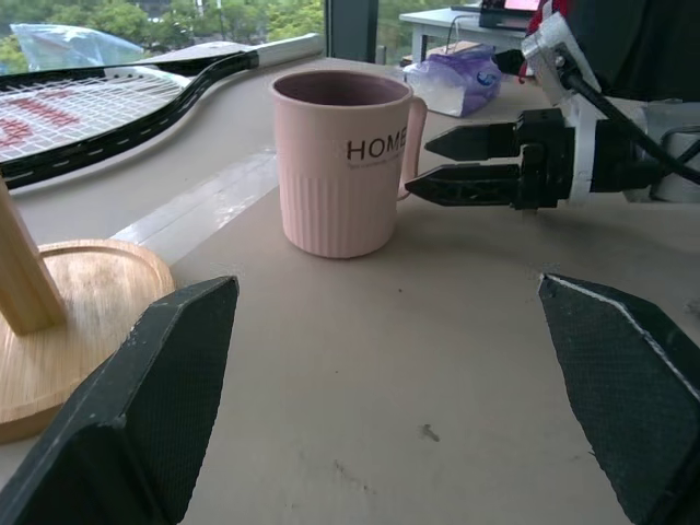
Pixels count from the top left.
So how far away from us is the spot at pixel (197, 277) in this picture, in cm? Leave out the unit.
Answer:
24.9
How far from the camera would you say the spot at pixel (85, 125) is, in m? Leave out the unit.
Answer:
0.399
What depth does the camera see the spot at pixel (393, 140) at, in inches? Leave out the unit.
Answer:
9.2
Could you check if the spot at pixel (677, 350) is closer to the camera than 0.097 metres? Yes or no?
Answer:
Yes
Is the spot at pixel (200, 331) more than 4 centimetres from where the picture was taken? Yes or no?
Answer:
Yes
